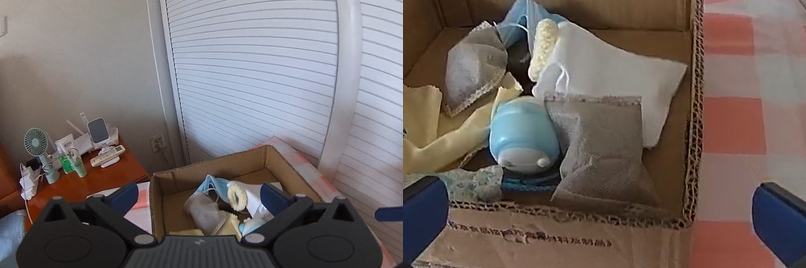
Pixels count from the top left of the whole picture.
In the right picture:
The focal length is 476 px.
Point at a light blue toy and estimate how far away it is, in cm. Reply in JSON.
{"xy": [520, 138], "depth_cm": 27.1}
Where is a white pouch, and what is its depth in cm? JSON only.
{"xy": [618, 77], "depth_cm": 34.0}
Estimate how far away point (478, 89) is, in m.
0.33
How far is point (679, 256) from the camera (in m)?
0.20
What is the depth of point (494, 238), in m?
0.22
